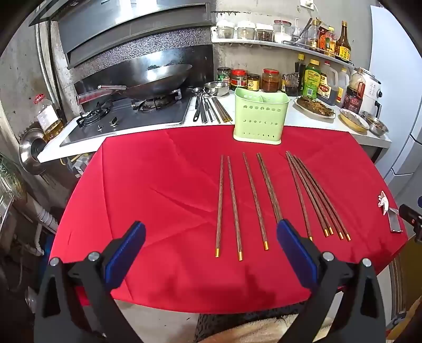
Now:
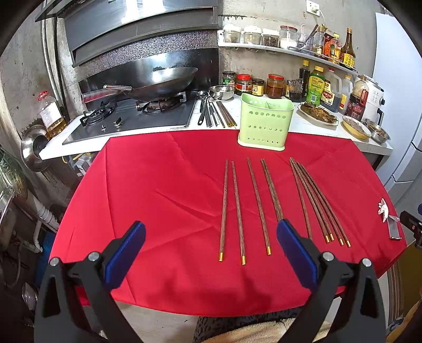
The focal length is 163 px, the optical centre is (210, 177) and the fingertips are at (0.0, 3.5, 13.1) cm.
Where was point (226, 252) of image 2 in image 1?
[223, 248]
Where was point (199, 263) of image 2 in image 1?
[196, 260]
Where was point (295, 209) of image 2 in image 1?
[292, 203]
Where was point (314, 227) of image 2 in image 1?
[312, 221]
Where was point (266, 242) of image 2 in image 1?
[263, 237]
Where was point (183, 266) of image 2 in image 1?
[180, 263]
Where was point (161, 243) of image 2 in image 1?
[157, 240]
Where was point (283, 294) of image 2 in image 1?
[283, 290]
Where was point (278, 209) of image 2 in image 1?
[275, 203]
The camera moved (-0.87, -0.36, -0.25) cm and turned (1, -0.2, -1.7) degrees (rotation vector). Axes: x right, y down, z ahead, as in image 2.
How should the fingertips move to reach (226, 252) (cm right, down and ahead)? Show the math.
Same point in image 1: (223, 248)
Lens distortion: small
With the camera's turn undone = (223, 248) rotated by (-1, 0.2, 1.7) degrees = (222, 252)
Shift in x = 222 - 226 = -4 px, too small to triangulate
Depth ≈ 25.8 cm
Right of the camera ≈ 2.7 cm
Down from the camera ≈ 12.8 cm
From the fingertips = (right, down, depth) - fingertips = (2.7, 12.8, 25.8) - (0.0, 3.5, 13.1) = (2.7, 9.3, 12.7) cm
Between the fingers? no
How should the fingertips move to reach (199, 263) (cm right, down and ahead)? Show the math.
Same point in image 1: (196, 260)
Lens distortion: too large to triangulate
Depth ≈ 24.6 cm
Right of the camera ≈ -1.9 cm
Down from the camera ≈ 14.4 cm
From the fingertips = (right, down, depth) - fingertips = (-1.9, 14.4, 24.6) - (0.0, 3.5, 13.1) = (-1.9, 10.9, 11.5) cm
Between the fingers? no
